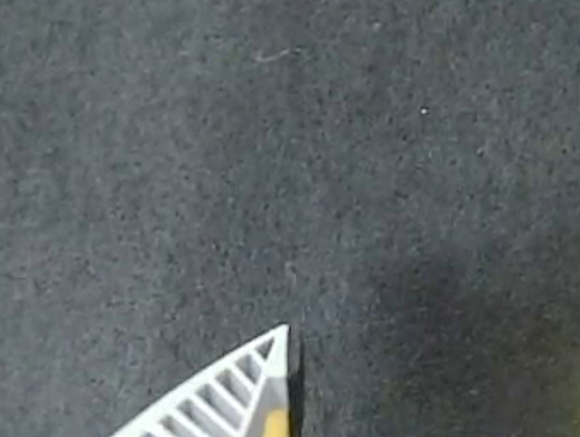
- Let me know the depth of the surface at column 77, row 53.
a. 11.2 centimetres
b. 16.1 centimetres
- b. 16.1 centimetres
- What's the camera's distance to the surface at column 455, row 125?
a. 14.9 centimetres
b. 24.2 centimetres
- a. 14.9 centimetres
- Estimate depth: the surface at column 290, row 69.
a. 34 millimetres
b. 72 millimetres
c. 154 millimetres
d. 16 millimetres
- c. 154 millimetres
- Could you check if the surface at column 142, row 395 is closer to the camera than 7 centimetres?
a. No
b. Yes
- a. No
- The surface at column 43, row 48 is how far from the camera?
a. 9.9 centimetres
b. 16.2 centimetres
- b. 16.2 centimetres
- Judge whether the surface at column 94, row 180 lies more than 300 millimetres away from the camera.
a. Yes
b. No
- b. No
